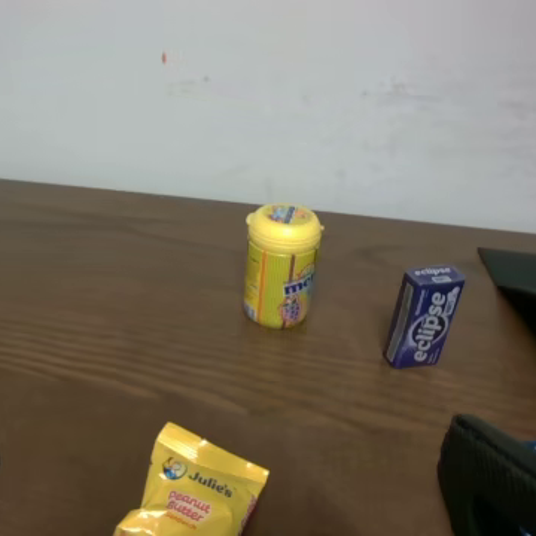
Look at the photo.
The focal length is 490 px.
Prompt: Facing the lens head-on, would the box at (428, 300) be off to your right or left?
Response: left

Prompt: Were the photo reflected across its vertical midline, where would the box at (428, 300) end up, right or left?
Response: left

